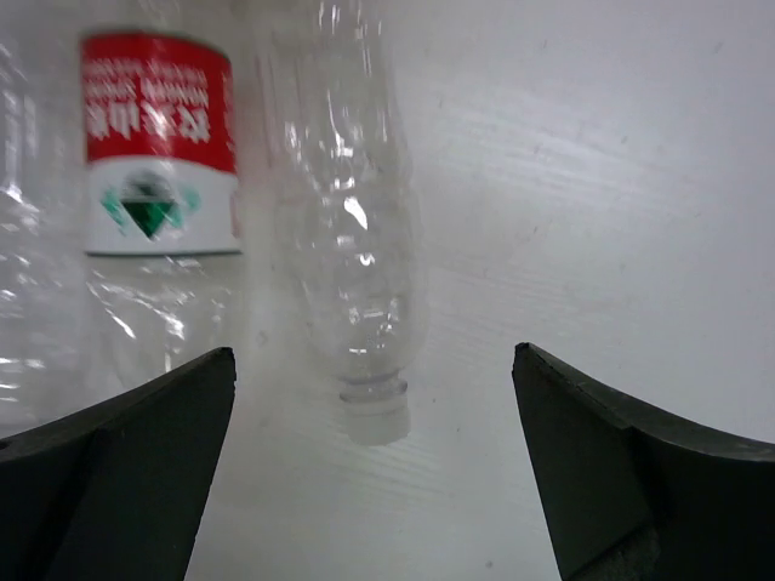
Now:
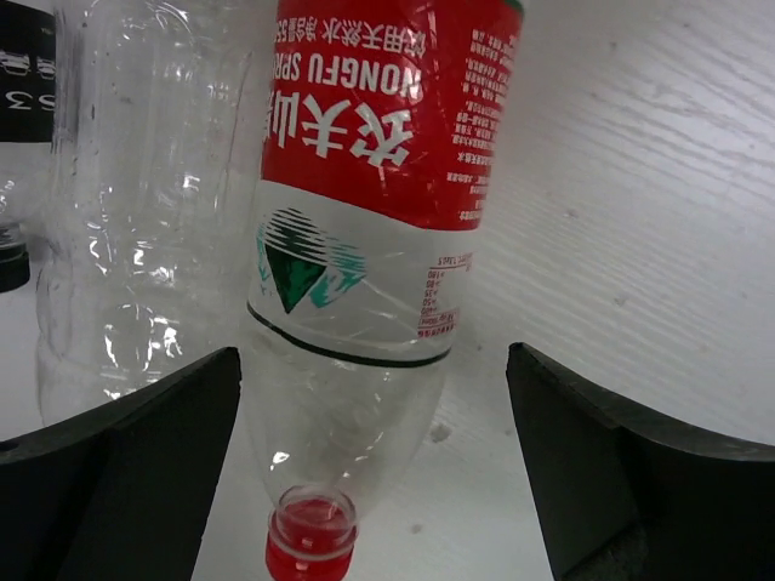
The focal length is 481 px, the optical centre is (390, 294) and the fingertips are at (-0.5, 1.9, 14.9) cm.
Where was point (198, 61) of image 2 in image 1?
[19, 95]
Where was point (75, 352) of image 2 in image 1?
out of view
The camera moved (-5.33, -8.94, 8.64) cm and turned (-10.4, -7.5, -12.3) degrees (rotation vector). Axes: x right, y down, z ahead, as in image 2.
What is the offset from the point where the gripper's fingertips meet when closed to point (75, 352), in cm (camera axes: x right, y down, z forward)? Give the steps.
Same point in image 1: out of view, so can't triangulate
Depth ≈ 20.6 cm
Right of the camera ≈ -13.7 cm
Down from the camera ≈ 2.5 cm
Offset = (right, down, depth) - fingertips = (-13.7, 2.5, 20.6) - (-0.5, 1.9, 14.9) = (-13.2, 0.6, 5.7) cm
Between the fingers? no
